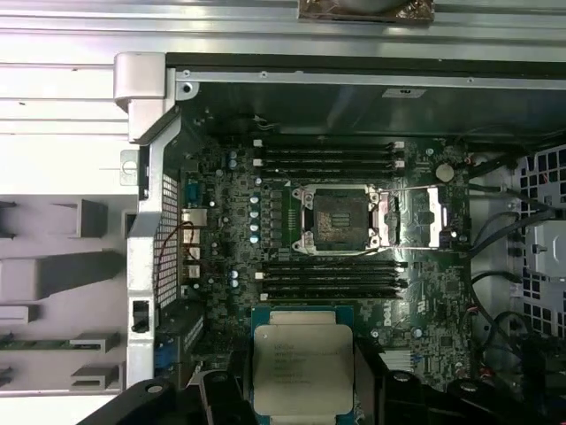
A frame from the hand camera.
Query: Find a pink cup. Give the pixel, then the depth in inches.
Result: no pink cup in this image
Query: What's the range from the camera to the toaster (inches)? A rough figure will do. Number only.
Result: toaster not visible
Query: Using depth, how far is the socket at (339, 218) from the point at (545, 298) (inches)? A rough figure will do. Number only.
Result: 9
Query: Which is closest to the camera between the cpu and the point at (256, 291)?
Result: cpu
